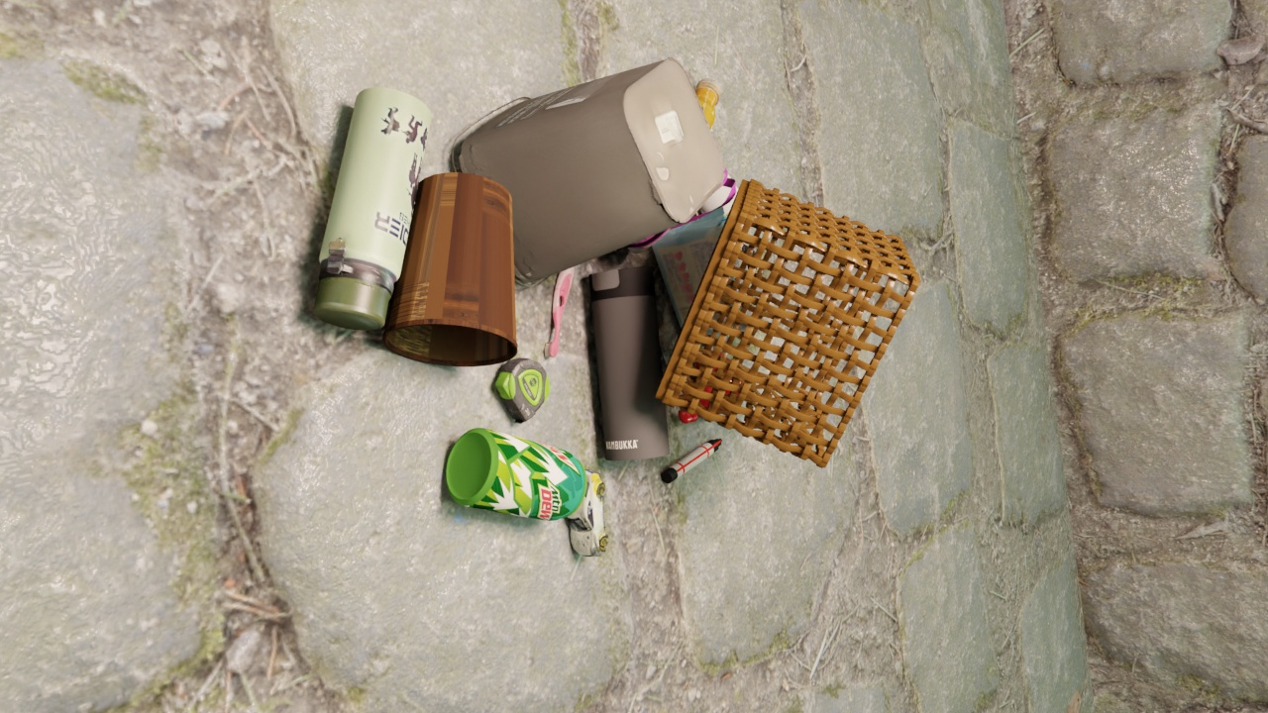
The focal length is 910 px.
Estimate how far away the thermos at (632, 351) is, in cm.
115.2
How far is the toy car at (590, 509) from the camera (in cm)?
109.2
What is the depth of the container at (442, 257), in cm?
92.8
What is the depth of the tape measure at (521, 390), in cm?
104.0
